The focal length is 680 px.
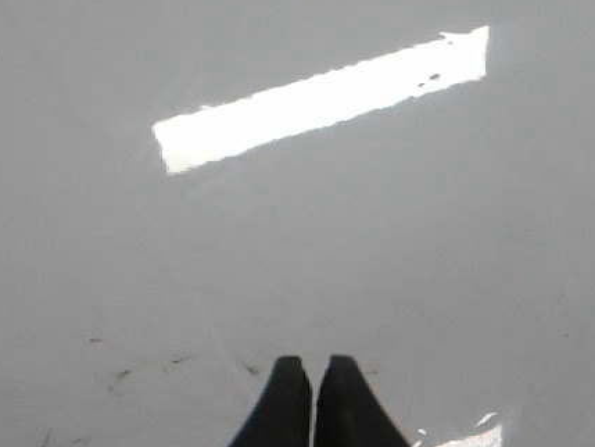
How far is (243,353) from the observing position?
0.29 metres

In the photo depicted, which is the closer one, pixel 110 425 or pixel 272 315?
pixel 110 425

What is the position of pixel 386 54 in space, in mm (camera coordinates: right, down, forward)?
(45, -85, 343)

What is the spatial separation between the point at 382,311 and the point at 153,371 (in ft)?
0.33

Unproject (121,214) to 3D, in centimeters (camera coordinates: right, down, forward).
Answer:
(-7.7, -0.4, 30.0)

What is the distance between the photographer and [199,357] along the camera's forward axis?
0.28 metres

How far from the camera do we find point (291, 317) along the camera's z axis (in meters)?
0.29

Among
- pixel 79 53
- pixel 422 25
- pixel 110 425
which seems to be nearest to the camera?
pixel 110 425

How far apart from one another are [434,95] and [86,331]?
7.70 inches

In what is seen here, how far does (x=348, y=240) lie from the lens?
1.010ft

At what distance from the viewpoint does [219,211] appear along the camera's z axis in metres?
0.30

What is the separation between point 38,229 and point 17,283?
0.079ft

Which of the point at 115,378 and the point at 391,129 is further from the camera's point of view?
the point at 391,129

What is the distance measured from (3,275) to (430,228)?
0.607ft

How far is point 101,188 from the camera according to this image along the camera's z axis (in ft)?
0.99

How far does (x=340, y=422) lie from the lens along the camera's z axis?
0.09m

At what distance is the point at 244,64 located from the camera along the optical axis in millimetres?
332

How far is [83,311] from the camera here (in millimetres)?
285

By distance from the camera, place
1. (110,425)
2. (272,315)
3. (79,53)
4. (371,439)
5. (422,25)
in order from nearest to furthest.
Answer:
1. (371,439)
2. (110,425)
3. (272,315)
4. (79,53)
5. (422,25)

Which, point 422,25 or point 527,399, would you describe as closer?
point 527,399

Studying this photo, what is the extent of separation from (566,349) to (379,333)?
85 millimetres

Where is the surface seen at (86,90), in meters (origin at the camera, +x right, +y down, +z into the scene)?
(-0.097, -0.061, 0.318)

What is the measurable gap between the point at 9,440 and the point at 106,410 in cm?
3.6
